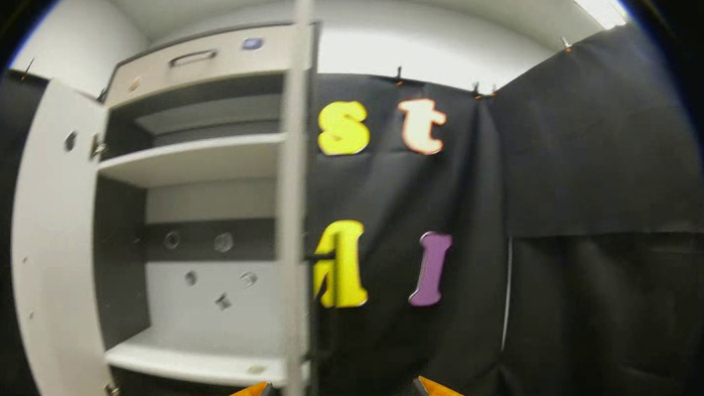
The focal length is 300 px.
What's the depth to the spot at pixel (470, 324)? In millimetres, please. Maybe 1009 millimetres.
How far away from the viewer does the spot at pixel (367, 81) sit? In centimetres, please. That's 112.8 centimetres.
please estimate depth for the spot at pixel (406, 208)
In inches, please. Around 41.9 inches.
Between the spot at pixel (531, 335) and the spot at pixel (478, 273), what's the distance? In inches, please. Looks like 14.1 inches.
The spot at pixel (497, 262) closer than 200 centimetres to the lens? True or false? true
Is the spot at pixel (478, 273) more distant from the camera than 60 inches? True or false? false
